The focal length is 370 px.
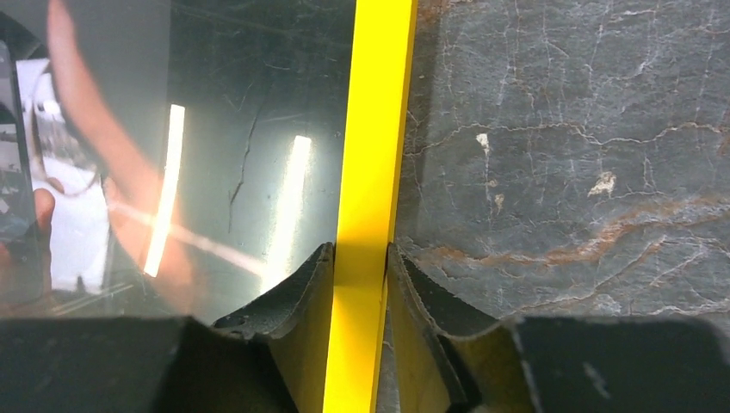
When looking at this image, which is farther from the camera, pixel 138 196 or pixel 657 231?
pixel 138 196

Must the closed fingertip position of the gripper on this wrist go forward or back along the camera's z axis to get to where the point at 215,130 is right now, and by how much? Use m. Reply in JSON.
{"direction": "forward", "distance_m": 0.023}

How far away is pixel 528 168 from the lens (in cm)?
14.5

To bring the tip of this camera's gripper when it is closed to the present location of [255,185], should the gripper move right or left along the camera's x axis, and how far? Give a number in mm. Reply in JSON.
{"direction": "left", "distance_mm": 49}

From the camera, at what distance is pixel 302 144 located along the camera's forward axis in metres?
0.164

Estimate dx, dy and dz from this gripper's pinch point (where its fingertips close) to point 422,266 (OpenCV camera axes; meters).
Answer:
(0.026, 0.008, 0.010)

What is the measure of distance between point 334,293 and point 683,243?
0.133m

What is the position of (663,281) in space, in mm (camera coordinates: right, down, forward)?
(114, 28, 140)

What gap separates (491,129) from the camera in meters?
0.147

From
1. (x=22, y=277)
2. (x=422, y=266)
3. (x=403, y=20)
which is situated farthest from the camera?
(x=22, y=277)

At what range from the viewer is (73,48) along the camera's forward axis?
183mm

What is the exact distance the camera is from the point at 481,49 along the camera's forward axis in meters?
0.144

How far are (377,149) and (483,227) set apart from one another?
0.178ft

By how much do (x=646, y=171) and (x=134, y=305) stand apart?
24.3cm

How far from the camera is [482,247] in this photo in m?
0.153

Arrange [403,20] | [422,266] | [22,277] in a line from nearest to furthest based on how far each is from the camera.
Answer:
[403,20], [422,266], [22,277]

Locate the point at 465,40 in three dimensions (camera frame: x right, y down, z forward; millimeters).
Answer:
(40, -65, 145)

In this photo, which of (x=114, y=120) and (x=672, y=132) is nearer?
(x=672, y=132)

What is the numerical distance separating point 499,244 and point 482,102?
0.188ft

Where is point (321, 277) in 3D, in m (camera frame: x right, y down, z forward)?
(-0.012, 0.020, 0.106)

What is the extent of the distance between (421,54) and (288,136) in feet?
0.216

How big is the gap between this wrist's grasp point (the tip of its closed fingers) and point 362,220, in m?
0.014

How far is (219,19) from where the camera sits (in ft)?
0.538

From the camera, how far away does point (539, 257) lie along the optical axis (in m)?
0.149

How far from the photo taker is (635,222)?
0.458 ft

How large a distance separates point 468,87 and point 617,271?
0.092 metres

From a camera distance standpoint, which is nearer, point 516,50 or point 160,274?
point 516,50
